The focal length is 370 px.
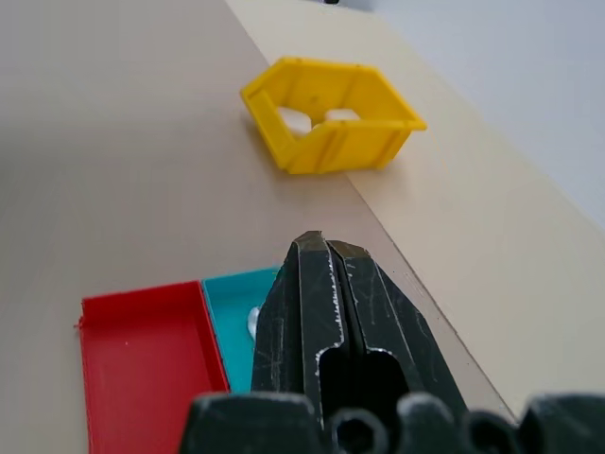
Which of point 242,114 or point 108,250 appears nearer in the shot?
point 108,250

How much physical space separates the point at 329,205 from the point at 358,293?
1.054ft

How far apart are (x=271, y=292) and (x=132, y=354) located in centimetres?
20.1

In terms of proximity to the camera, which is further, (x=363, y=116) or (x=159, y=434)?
(x=363, y=116)

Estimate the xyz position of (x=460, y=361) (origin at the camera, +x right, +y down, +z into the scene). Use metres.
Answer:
(0.139, 0.117, 0.321)

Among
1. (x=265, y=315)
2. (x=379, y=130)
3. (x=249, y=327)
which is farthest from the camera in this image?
(x=379, y=130)

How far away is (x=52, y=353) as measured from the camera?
219 millimetres

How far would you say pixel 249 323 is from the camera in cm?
26.4

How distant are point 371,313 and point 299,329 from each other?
0.013 m

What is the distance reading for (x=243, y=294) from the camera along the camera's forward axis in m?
0.278

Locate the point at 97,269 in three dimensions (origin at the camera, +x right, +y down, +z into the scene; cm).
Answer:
(-14.1, 3.0, 25.9)

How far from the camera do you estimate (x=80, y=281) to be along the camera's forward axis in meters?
0.250

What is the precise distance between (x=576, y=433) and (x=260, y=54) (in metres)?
0.567

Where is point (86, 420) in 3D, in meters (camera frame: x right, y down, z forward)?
(-0.118, 0.107, 0.204)

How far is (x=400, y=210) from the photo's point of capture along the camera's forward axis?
422 mm

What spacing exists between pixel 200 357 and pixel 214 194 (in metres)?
0.151

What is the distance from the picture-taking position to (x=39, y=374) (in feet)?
0.691

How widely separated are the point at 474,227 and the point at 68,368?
16.74 inches

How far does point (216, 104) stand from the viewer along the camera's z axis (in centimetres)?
42.3

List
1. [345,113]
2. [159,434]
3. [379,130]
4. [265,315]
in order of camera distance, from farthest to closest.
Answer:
[345,113]
[379,130]
[159,434]
[265,315]

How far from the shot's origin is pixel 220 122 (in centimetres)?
40.6

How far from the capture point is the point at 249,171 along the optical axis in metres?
0.374
